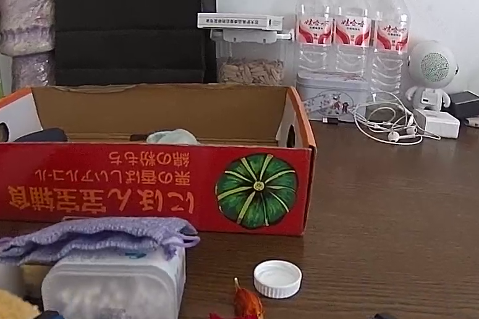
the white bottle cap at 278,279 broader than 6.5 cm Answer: No.
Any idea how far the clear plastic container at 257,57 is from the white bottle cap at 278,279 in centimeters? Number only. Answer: 45.0
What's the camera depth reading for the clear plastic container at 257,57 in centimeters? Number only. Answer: 64.6
